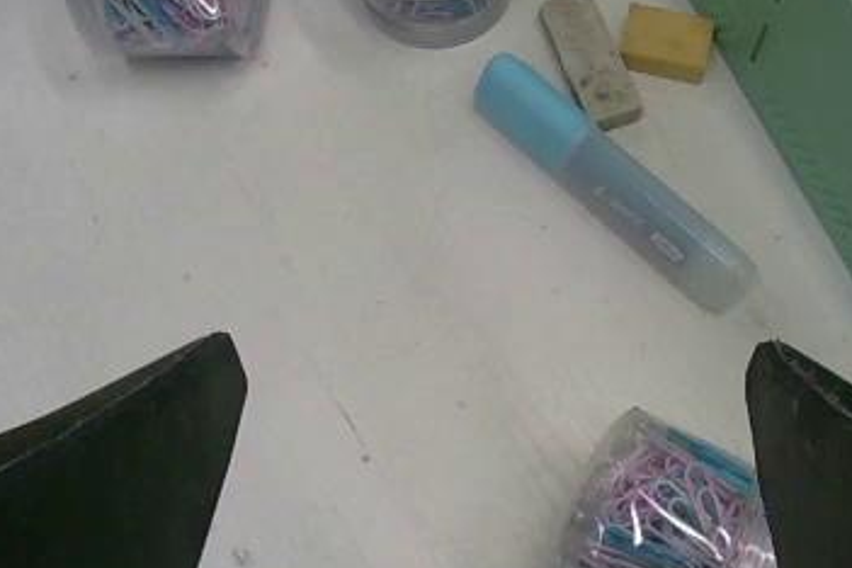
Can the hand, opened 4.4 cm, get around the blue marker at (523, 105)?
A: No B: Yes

B: Yes

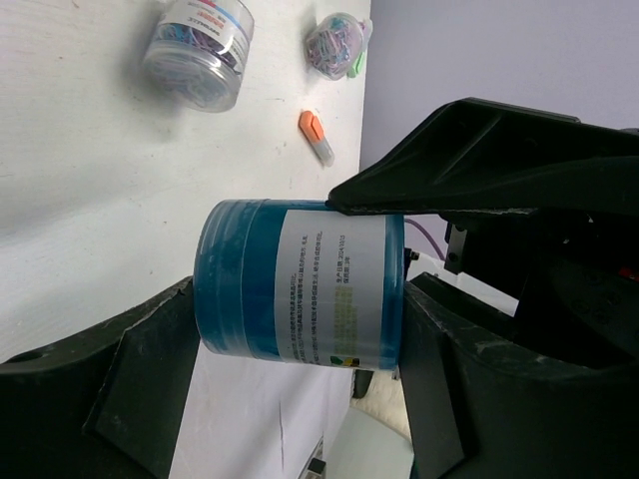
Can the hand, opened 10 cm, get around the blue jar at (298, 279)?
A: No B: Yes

B: Yes

